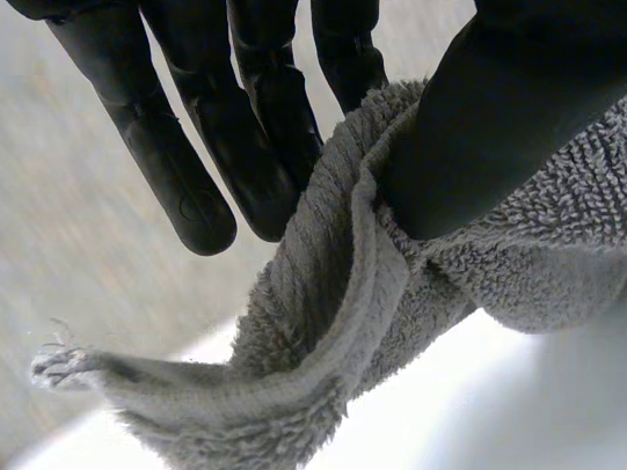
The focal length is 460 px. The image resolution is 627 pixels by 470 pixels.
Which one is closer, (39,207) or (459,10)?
(39,207)

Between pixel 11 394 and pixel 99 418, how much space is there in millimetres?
119

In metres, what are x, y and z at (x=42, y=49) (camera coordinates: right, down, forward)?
(-0.334, -0.229, 0.573)

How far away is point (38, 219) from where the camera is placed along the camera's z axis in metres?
0.588

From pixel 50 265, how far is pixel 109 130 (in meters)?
0.193

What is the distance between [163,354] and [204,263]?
0.474 feet

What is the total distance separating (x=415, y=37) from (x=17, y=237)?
660 millimetres

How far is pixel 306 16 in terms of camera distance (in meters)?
0.689

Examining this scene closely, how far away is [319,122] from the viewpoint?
0.712 metres

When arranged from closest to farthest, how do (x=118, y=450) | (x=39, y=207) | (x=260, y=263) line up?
(x=118, y=450) → (x=39, y=207) → (x=260, y=263)

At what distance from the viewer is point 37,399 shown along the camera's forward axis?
0.605 meters

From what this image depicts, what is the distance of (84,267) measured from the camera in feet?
2.005

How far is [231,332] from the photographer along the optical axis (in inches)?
25.15

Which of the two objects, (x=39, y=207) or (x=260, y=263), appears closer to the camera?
(x=39, y=207)

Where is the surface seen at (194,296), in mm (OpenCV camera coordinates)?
(-174, 91, 667)

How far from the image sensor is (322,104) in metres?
0.711

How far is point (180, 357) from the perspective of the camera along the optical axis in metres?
0.655
